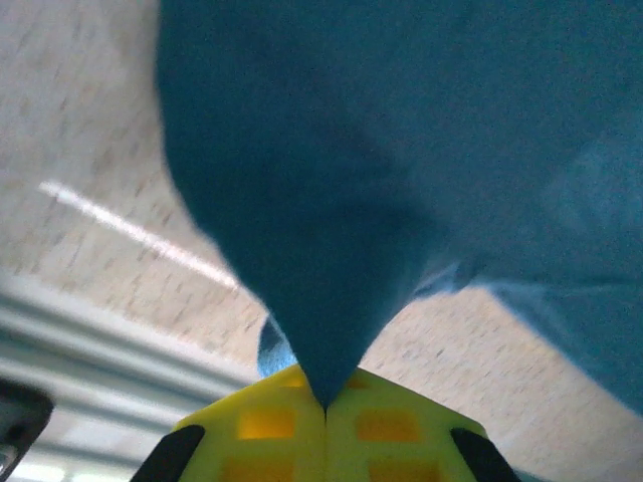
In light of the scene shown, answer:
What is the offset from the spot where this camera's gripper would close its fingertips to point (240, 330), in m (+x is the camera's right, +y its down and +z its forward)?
(-0.045, 0.015, 0.120)

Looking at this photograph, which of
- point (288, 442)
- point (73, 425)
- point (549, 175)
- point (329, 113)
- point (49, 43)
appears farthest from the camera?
point (549, 175)

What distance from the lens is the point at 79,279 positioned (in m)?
0.17

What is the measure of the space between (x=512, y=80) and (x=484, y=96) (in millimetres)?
18

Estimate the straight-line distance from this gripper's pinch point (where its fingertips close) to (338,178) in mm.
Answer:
118

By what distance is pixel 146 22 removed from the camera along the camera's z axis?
142mm

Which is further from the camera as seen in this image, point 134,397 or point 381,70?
point 134,397

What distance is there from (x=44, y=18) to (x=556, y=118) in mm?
247

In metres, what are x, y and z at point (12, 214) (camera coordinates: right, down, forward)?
(-0.122, -0.010, 0.153)

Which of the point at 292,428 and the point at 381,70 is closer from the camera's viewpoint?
the point at 292,428

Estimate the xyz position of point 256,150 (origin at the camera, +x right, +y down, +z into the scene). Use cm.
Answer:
(-2.9, -4.0, 17.4)

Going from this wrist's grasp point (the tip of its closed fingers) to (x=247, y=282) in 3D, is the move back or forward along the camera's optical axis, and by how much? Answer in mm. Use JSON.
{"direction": "forward", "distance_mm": 95}

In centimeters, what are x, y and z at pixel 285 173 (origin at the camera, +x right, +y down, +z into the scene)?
(-1.7, -3.1, 18.2)

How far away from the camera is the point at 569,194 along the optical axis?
25.0 centimetres

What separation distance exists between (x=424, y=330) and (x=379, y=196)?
4.29 inches

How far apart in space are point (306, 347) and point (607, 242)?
0.924 ft

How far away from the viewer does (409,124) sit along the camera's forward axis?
0.20 meters

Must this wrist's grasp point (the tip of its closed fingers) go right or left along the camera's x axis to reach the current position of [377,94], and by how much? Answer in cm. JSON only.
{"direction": "right", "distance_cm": 2.5}

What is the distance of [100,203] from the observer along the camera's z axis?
0.16 m

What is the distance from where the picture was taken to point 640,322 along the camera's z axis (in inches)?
13.38

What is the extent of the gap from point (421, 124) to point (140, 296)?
0.16m

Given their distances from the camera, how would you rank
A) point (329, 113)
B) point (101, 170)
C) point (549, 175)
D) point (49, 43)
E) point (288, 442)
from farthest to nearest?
point (549, 175) > point (329, 113) > point (101, 170) > point (49, 43) > point (288, 442)

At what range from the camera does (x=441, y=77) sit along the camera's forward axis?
19.1 cm

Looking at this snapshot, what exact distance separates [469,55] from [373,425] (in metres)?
0.18

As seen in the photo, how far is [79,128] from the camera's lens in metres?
0.15

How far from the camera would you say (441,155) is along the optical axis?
0.21 meters

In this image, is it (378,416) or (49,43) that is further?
(49,43)
